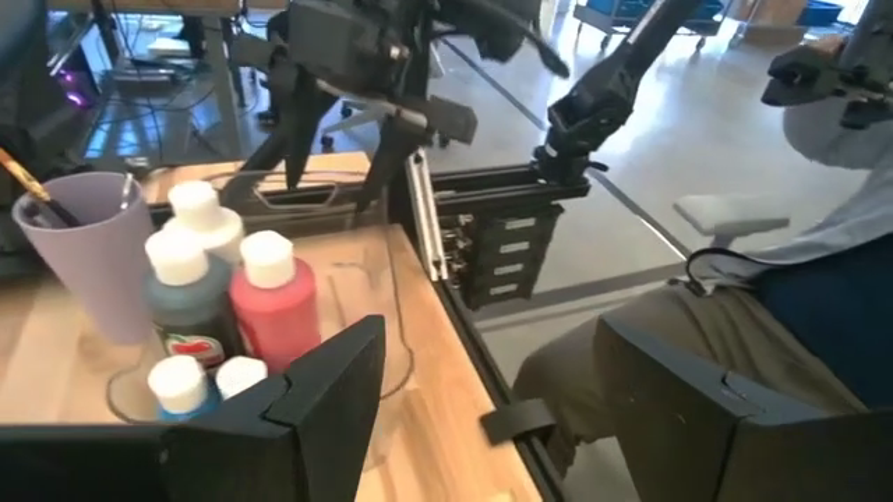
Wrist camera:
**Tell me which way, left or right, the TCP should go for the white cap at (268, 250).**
left

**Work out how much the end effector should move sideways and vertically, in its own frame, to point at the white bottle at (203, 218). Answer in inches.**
left by 6.7in, down by 0.8in

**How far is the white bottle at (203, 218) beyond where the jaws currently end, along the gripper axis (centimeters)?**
18.4cm

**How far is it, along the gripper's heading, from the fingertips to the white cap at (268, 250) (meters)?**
0.144m

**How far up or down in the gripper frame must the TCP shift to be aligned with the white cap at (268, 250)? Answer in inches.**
down by 1.2in

